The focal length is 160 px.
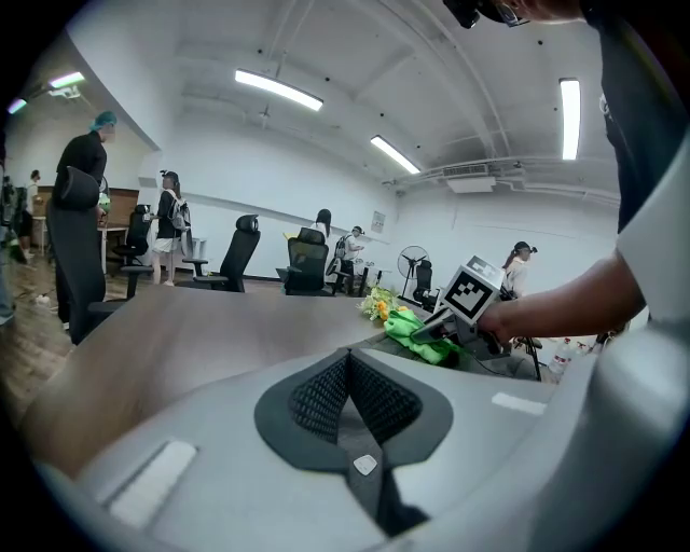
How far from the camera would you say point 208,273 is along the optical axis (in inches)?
95.94

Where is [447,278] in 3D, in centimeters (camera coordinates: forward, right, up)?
(338.8, 231.1, -16.9)

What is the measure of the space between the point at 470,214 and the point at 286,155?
4138 millimetres

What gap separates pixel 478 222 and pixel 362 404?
4.183 m

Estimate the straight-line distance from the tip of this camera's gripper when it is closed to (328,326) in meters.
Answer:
0.375

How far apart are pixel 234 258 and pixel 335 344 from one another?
1344 millimetres

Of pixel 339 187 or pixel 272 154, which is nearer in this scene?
pixel 272 154

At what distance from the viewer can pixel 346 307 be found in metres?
0.655

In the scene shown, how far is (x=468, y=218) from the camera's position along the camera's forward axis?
10.142 ft

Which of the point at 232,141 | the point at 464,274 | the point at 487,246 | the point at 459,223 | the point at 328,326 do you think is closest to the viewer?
the point at 464,274

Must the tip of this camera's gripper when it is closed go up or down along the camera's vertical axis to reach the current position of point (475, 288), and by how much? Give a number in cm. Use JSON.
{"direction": "up", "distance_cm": 3.0}

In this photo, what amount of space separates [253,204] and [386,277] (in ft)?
12.628

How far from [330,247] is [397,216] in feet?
7.839

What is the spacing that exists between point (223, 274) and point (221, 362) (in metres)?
1.441

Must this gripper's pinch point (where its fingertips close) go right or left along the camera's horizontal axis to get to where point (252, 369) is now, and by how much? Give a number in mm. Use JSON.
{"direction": "left", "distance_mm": 171}

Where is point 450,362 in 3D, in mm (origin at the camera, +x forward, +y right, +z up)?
(263, 201, -179)

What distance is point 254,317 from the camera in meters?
0.400

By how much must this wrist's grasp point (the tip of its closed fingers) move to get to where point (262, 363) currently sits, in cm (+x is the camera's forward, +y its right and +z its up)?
(14.4, -16.2, -11.6)

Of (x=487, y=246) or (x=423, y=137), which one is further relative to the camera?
(x=487, y=246)

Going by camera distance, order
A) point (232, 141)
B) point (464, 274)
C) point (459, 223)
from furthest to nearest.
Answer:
1. point (459, 223)
2. point (232, 141)
3. point (464, 274)

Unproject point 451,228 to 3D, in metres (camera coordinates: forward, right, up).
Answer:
(3.410, 2.461, 1.029)

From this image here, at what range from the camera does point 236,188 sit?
244.3 centimetres

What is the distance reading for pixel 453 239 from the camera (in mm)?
3358

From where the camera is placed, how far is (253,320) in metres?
0.384

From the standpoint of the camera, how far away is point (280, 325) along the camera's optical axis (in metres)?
0.404

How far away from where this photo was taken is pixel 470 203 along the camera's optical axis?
305.1cm

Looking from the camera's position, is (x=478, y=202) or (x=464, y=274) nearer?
(x=464, y=274)
